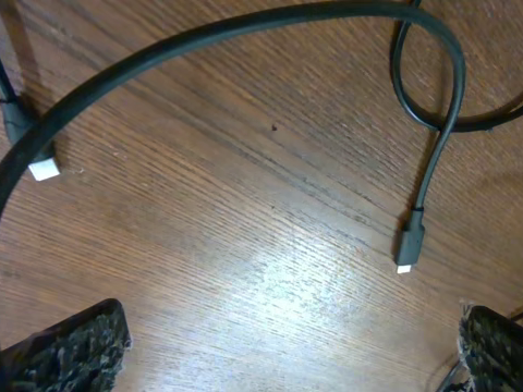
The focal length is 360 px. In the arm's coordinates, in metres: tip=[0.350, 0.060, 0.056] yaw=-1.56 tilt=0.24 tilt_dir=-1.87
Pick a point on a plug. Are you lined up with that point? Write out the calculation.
Plug: at (414, 230)
Going straight down, the gripper lands at: (265, 197)
Gap right in the picture ~ 0.074 m
Gap up in the picture ~ -0.027 m
Picture right, in the arm's axes = (cos(yaw), sin(yaw)) = (cos(-1.56), sin(-1.56)) = (0.011, -1.000)
Picture up, in the arm's axes = (-sin(yaw), cos(yaw)) = (1.000, 0.011)
Move = gap right * picture right + gap up * picture up = 0.074 * (0.011, -1.000) + (-0.027) * (1.000, 0.011) = (-0.026, -0.074) m
Goal = tip + move = (0.350, 0.060) + (-0.026, -0.074) = (0.324, -0.014) m
Distance to move = sqrt((-0.026)**2 + (-0.074)**2) = 0.078 m
Lined up (within 0.02 m)? 0.078 >= 0.02, so no
